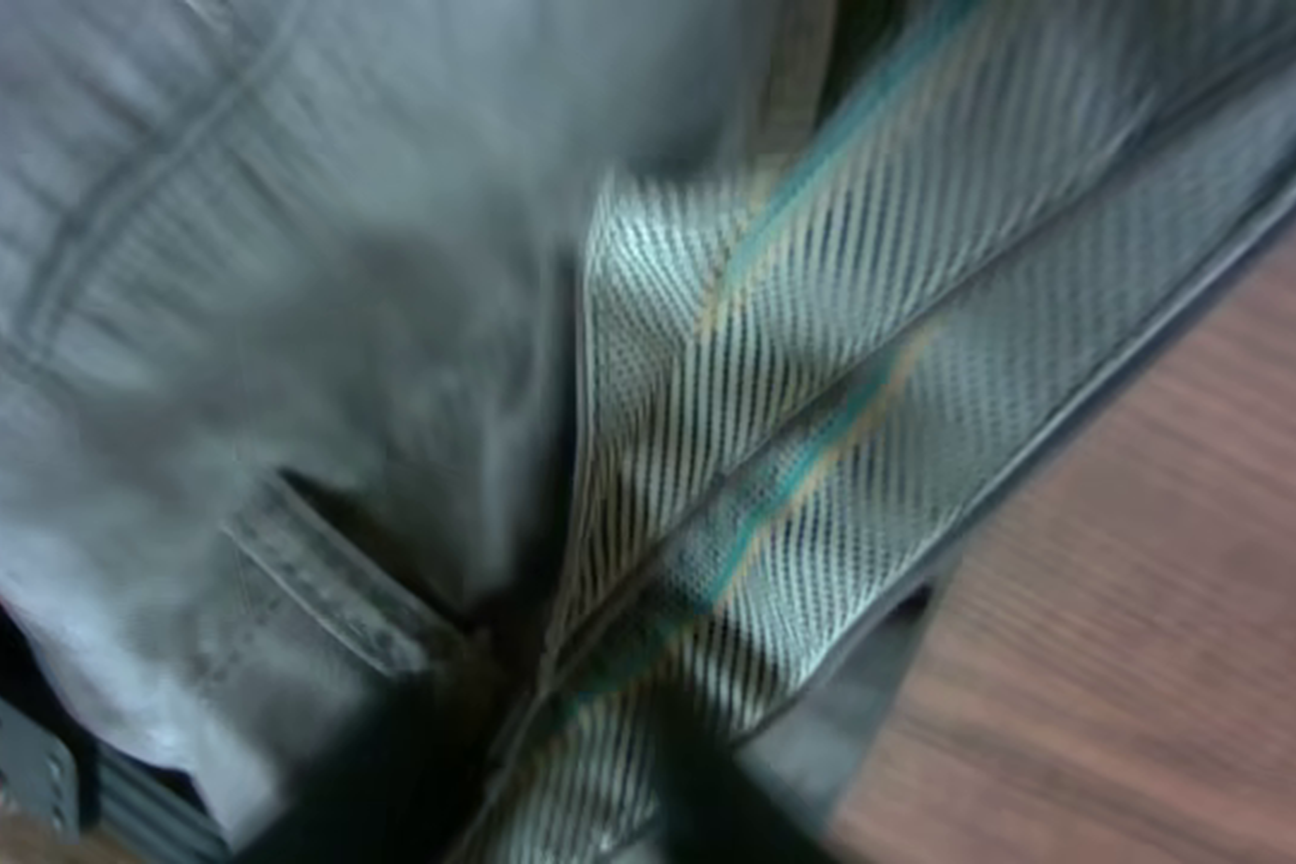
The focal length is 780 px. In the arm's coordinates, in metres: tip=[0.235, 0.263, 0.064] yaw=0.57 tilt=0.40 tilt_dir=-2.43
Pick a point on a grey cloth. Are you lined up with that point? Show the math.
Grey cloth: at (174, 229)
Spot straight below the gripper: (584, 616)
Offset right in the picture: about -0.072 m
Offset up in the picture: about 0.046 m
Picture right, in the arm's axes = (cos(yaw), sin(yaw)) = (cos(0.57), sin(0.57)) = (0.842, 0.540)
Picture up, in the arm's axes = (-sin(yaw), cos(yaw)) = (-0.540, 0.842)
Move = offset right * picture right + offset up * picture up = -0.072 * (0.842, 0.540) + 0.046 * (-0.540, 0.842) = (-0.085, 0.000) m
Goal = tip + move = (0.235, 0.263) + (-0.085, 0.000) = (0.150, 0.263) m
Length of the move = sqrt((-0.085)^2 + 0.000^2) = 0.085 m
Lined up (within 0.02 m)? 0.085 >= 0.02, so no
